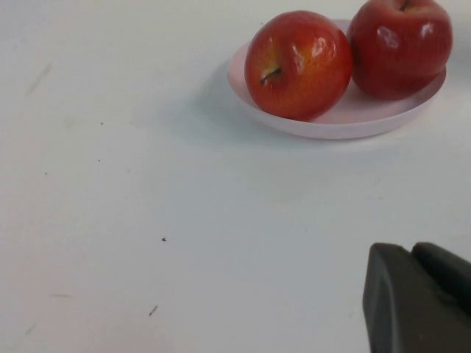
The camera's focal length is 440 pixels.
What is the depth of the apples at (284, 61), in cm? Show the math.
Physical size ≈ 7.6 cm
Opposite edges: (247, 52), (349, 78)
Apparent size = √((349 − 247)² + (78 − 52)²) = 105 px
Distance from the camera = focal length × physical size / apparent size = 440 × 7.6 / 105 = 31.8 cm
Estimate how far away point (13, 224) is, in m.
0.312
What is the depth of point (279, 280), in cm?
25.6
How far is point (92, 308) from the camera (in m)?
0.255
